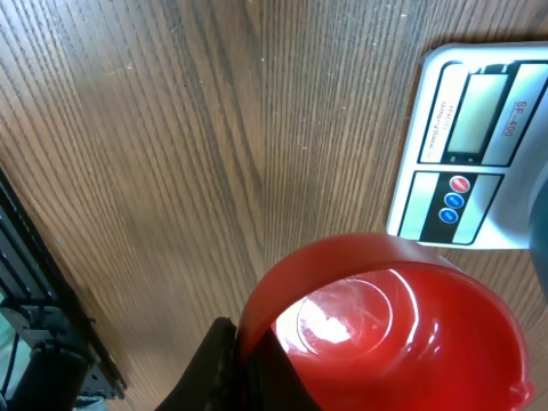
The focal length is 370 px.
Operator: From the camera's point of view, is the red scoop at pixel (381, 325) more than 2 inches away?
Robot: Yes
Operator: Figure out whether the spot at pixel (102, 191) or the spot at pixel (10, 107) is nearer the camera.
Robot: spot at pixel (10, 107)
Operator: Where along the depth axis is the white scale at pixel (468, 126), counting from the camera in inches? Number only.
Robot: 9.1
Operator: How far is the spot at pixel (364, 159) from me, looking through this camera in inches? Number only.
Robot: 10.6
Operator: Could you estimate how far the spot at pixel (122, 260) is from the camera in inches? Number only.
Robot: 13.6
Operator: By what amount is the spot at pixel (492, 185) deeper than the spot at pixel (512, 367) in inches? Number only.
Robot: 6.3
